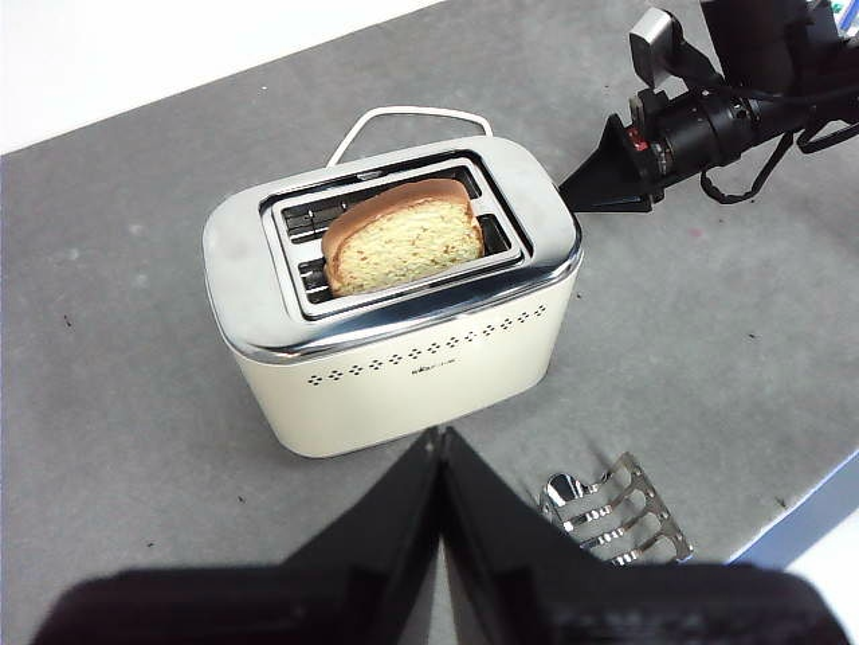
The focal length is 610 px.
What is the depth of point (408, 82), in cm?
78.0
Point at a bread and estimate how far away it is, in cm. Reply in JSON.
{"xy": [416, 229], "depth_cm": 37.9}
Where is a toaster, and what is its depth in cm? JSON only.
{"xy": [346, 372], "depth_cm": 38.8}
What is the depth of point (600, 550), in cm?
47.2
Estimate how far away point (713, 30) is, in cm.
47.4
